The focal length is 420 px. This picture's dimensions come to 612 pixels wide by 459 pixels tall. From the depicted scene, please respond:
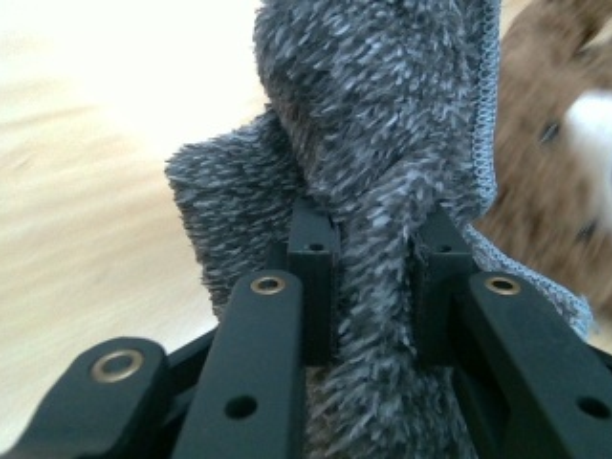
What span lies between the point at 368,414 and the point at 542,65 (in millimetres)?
188

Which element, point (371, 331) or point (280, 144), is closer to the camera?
point (371, 331)

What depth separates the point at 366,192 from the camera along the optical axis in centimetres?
9.6

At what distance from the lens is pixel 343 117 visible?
3.80 inches

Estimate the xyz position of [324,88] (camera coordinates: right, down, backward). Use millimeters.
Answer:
(4, -33, -97)

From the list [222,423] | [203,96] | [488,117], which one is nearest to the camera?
[222,423]

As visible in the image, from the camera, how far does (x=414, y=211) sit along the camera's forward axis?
9.2cm

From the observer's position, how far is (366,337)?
87mm

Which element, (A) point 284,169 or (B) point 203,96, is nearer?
(A) point 284,169

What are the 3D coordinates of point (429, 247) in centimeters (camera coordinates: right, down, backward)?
(2.5, 0.4, -8.2)

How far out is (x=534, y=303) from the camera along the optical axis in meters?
0.069

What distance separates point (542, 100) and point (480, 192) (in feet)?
0.324

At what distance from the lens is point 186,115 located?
0.289 meters

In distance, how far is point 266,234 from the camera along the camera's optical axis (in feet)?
0.414

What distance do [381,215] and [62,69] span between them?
0.991 ft

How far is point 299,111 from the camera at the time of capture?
0.336 feet

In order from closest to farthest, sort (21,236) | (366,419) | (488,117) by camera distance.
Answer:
1. (366,419)
2. (488,117)
3. (21,236)

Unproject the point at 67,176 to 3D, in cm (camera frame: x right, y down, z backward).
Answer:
(-13.7, -3.0, -24.9)

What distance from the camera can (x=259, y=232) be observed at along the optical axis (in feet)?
0.413

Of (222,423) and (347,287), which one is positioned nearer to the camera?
(222,423)

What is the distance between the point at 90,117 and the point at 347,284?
25.3 cm

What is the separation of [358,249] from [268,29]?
0.186ft

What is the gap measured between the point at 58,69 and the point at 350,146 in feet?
0.950
